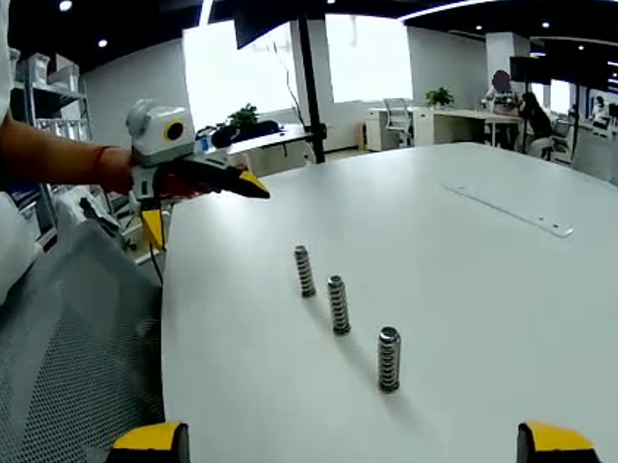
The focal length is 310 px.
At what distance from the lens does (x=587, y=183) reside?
0.63 metres

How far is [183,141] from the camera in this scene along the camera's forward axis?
337 mm

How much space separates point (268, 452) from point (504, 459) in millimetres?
164

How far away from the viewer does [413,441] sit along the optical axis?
163 mm

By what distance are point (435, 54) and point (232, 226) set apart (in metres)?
6.06

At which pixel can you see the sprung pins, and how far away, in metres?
(339, 305), 0.260 metres

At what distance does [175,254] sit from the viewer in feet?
1.71

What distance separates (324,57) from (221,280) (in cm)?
510.6

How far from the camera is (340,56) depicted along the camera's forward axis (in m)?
4.60

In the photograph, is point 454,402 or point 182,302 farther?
point 182,302

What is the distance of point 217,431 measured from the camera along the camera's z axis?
19.6 centimetres

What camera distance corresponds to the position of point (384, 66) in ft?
15.86

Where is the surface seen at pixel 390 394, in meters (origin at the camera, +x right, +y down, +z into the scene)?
(0.059, 0.122, 0.204)

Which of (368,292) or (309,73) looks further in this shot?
(309,73)

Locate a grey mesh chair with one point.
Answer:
[44, 346]

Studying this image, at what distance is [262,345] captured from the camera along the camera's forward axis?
0.28m

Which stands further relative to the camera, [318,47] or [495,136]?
[318,47]

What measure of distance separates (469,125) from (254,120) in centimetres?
285.2

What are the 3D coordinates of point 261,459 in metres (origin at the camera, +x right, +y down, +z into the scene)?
(-0.039, 0.153, 0.171)
